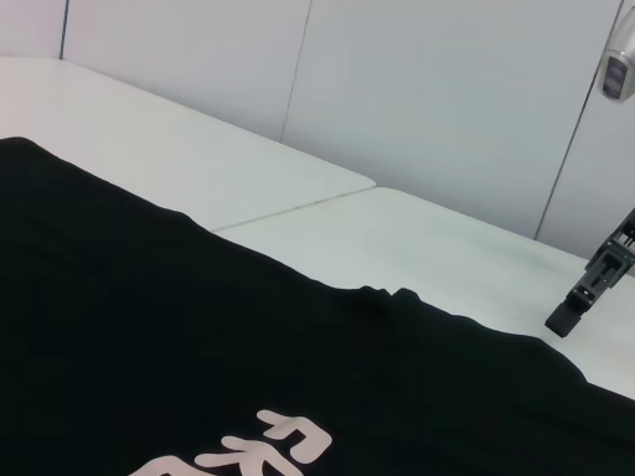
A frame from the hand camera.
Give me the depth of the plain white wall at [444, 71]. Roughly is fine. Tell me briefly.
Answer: Roughly 0.85 m.
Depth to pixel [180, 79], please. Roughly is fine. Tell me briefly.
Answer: Estimated at 1.01 m.
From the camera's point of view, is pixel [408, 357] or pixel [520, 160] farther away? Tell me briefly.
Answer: Probably pixel [520, 160].
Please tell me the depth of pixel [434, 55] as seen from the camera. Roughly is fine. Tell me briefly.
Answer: 0.85 m or so.
